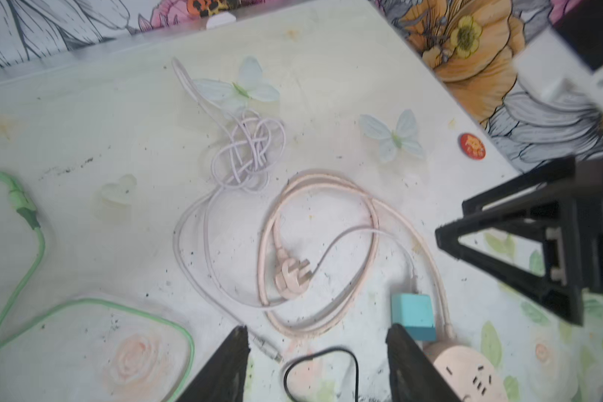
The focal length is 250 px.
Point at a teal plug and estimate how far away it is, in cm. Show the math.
Position in the image: (413, 315)
Edge pixels: (392, 317), (434, 317)
Apparent span = 434 - 392 = 42 px
Physical span ~ 4.6 cm
Distance from the camera = focal length * physical span / apparent span = 250 * 4.6 / 42 = 27.4 cm
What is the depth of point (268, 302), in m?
0.26
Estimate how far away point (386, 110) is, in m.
0.41
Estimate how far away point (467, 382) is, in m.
0.26
